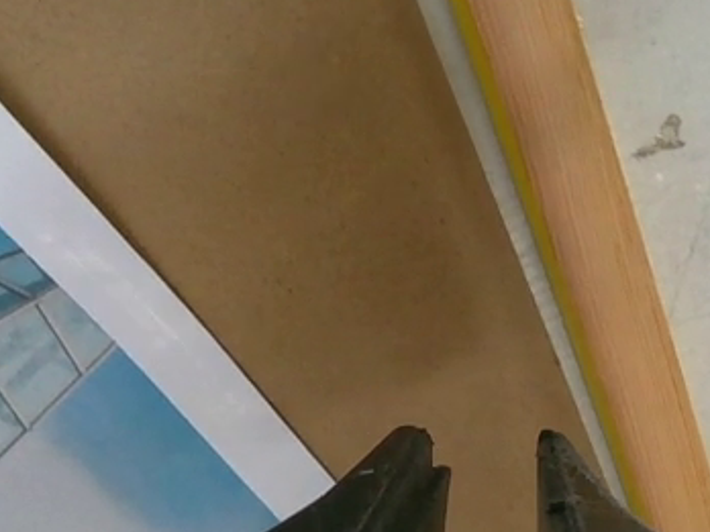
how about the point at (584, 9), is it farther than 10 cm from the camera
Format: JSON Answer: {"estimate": true}
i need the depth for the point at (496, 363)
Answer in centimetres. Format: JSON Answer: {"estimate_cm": 18.2}
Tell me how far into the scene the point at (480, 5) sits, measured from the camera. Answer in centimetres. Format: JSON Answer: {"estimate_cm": 15.8}
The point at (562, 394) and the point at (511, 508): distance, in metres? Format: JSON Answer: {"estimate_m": 0.030}
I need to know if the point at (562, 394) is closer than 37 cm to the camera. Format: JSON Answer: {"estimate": true}
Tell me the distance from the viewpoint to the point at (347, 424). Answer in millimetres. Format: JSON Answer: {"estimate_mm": 184}
